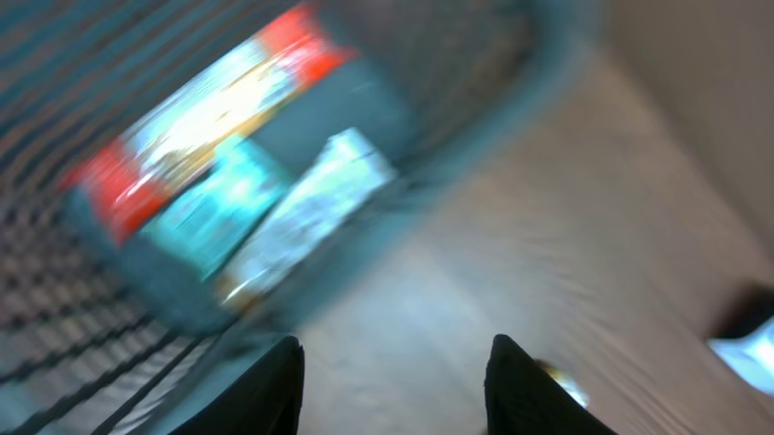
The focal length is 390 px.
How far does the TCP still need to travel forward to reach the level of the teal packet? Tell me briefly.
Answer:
Approx. 29.1 centimeters.
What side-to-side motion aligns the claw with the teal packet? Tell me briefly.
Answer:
Maybe 18.7 centimeters left.
